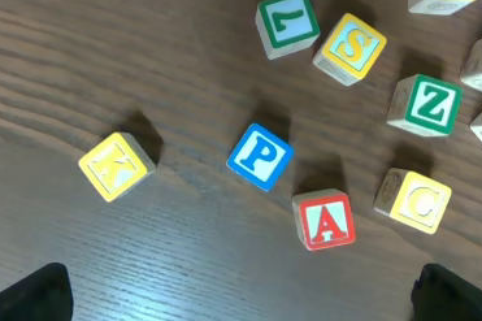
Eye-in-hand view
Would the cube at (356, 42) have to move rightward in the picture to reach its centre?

No.

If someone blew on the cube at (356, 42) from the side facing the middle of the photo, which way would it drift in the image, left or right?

Right.

